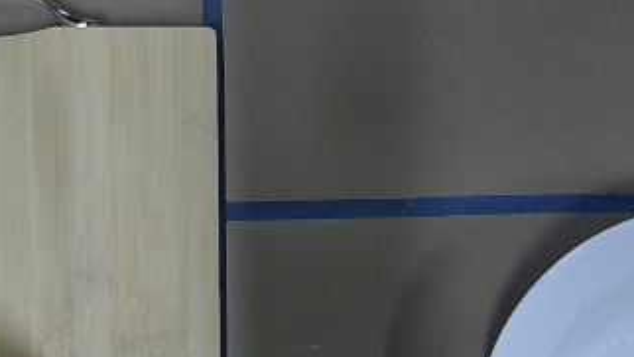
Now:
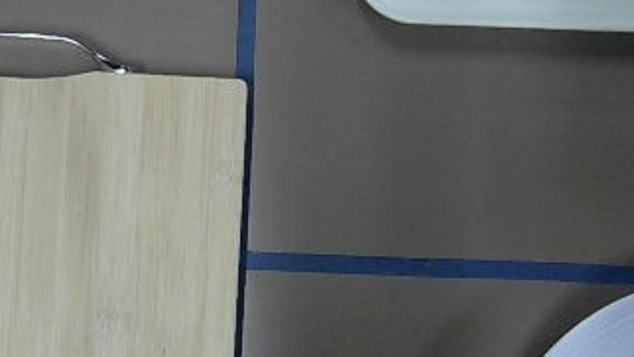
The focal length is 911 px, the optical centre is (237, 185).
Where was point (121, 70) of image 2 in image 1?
[82, 23]
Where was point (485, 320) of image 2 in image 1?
[466, 256]
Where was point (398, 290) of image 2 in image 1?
[380, 233]
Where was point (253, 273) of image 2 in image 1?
[232, 224]
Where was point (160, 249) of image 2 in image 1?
[137, 208]
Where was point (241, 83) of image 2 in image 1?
[209, 31]
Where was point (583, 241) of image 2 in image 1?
[562, 172]
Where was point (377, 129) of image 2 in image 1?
[351, 70]
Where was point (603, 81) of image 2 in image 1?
[580, 8]
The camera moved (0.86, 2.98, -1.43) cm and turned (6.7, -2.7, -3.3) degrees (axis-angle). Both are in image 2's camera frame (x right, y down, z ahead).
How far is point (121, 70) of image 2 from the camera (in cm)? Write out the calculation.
Match in image 1: (82, 23)
Lens distortion: small
Corrected for the turn = (82, 23) rotated by (-6.7, 2.7, 3.3) degrees = (134, 125)
Parallax in y = 125 - 70 = 55 px
Pixels from centre = 125 - 185 = -60 px
Depth = (focal length × move down - pixels from centre × move ahead) / parallax = (911 × 2.98 - (-60) × (-1.43)) / 55 = (2714.78 - 85.8) / 55 = 2628.98 / 55 = 47.8 cm
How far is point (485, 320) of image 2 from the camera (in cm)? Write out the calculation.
Match in image 1: (466, 256)
Lens distortion: small
Corrected for the turn = (466, 256) rotated by (-6.7, 2.7, 3.3) degrees = (509, 381)
Parallax in y = 381 - 320 = 61 px
Pixels from centre = 381 - 185 = 196 px
Depth = (focal length × move down - pixels from centre × move ahead) / parallax = (911 × 2.98 - 196 × (-1.43)) / 61 = (2714.78 - (-280.28)) / 61 = 2995.06 / 61 = 49.1 cm
